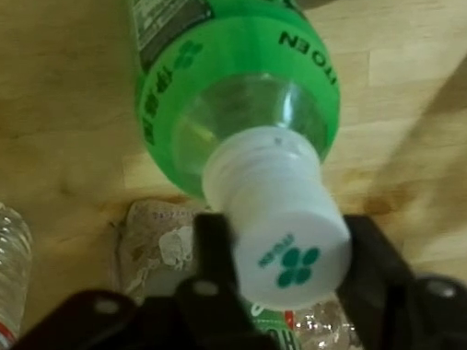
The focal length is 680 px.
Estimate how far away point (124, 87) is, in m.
0.371
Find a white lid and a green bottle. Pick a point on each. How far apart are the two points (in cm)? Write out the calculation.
White lid: pixel (264, 189), depth ≈ 15.9 cm
Green bottle: pixel (236, 75), depth ≈ 18.8 cm
Gap across the image ≈ 3.2 cm
Depth gap = 18.8 − 15.9 = 2.9 cm
Total distance = √(gap across the image² + depth gap²) = √(3.2² + 2.9²) = 4.3 cm
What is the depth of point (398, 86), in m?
0.382
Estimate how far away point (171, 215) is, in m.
0.391
